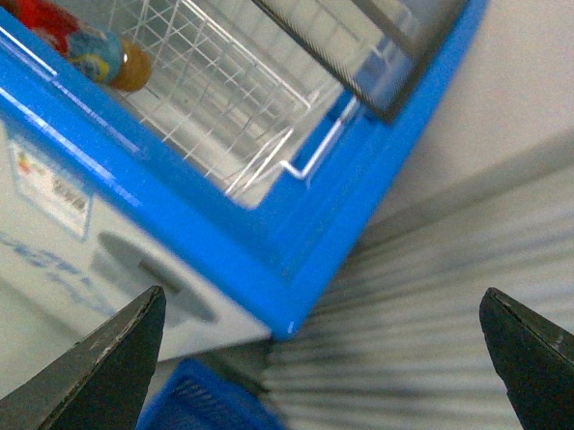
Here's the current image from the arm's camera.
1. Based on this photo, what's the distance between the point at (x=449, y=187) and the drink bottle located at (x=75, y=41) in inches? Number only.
23.4
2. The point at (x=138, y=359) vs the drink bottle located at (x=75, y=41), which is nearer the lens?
point at (x=138, y=359)
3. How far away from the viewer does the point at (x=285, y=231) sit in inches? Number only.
11.0
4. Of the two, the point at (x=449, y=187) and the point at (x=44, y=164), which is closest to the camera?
point at (x=44, y=164)
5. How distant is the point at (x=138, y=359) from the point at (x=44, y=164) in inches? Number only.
7.9
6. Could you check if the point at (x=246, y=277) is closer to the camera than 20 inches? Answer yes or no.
Yes.
